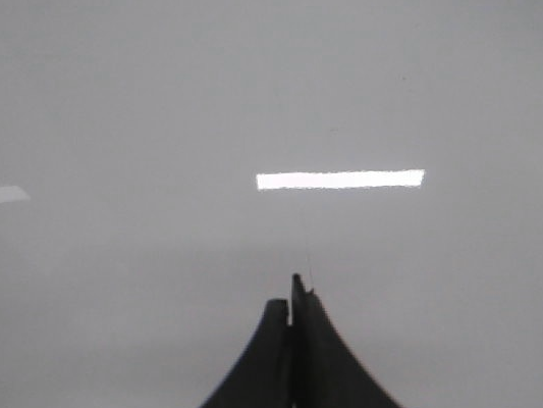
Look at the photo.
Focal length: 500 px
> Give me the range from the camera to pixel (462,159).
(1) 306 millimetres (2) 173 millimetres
(1)
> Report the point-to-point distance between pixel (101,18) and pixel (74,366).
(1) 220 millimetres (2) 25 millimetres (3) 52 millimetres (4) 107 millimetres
(1)
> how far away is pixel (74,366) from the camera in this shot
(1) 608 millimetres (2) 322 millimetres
(2)
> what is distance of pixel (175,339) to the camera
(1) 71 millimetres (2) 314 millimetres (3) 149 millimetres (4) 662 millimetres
(2)
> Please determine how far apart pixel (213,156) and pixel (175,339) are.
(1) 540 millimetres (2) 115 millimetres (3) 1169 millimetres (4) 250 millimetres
(2)
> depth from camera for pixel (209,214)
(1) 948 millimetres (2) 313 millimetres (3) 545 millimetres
(2)
